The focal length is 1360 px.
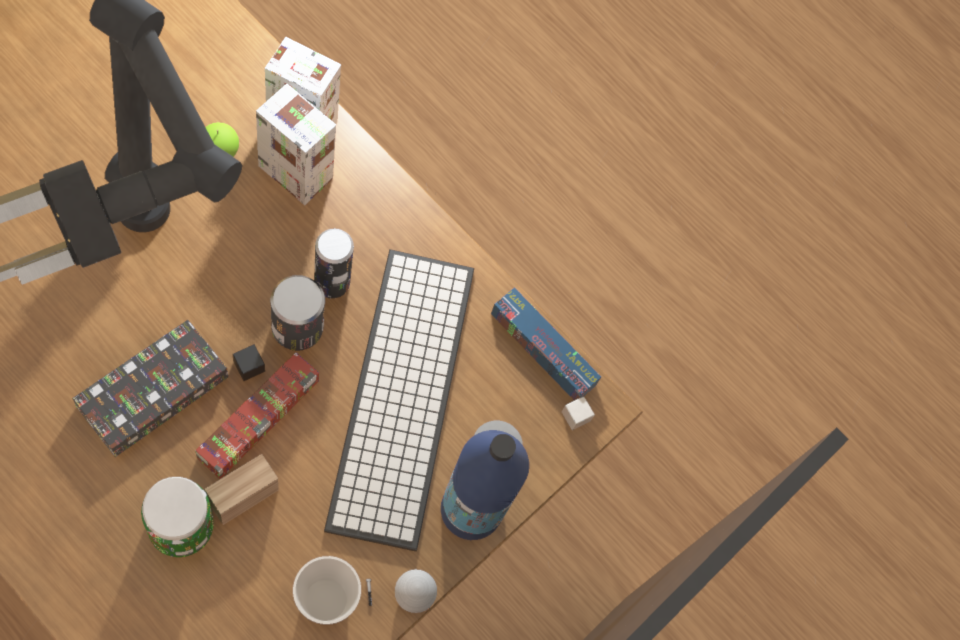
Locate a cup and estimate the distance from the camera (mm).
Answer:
(327, 590), 1829 mm

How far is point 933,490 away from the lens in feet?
9.264

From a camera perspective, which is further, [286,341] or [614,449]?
[614,449]

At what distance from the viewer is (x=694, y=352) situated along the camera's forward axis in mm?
2871

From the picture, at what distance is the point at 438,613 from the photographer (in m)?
2.600

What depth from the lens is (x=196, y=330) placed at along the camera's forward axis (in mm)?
1903

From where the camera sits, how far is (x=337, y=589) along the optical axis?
1.831 m

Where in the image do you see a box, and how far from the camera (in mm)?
[257, 415], 1870 mm

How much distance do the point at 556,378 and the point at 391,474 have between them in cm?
28.2

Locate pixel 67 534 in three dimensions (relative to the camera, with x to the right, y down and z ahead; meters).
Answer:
(-0.552, 0.287, 1.816)

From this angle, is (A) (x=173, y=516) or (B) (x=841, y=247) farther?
(B) (x=841, y=247)

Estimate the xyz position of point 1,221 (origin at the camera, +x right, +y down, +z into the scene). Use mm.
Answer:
(-556, -114, 1578)

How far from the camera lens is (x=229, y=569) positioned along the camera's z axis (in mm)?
1826

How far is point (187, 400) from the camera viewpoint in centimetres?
188.2

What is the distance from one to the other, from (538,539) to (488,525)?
890mm

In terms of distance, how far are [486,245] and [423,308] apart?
3.053 ft

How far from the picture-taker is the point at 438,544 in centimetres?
187.5

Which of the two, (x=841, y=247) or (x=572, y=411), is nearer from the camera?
(x=572, y=411)

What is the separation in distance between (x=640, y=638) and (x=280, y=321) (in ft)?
2.228
